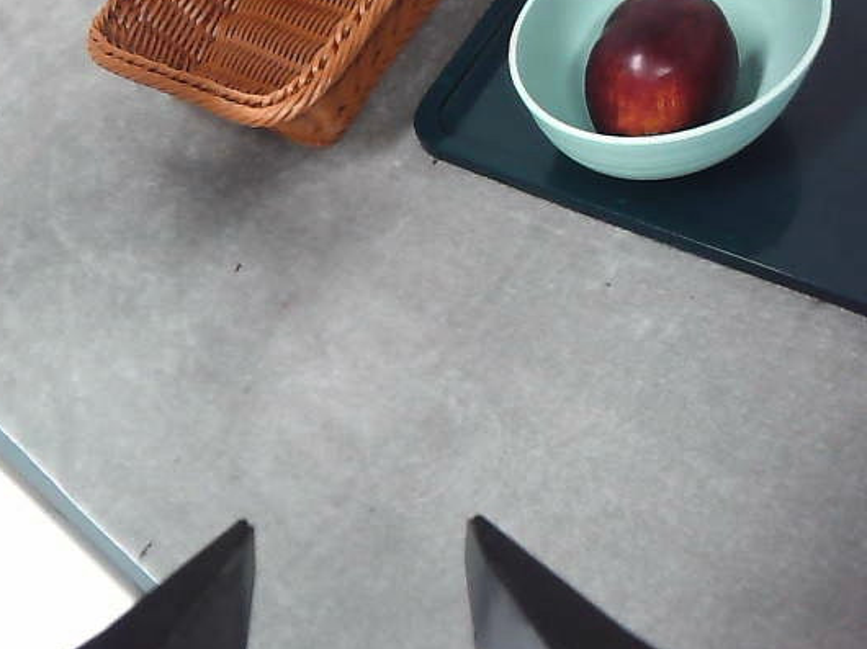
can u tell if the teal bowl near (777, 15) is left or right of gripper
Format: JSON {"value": "right"}
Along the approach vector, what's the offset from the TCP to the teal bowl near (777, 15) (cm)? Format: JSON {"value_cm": 23.0}
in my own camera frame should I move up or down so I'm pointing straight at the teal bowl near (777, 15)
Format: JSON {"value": "up"}
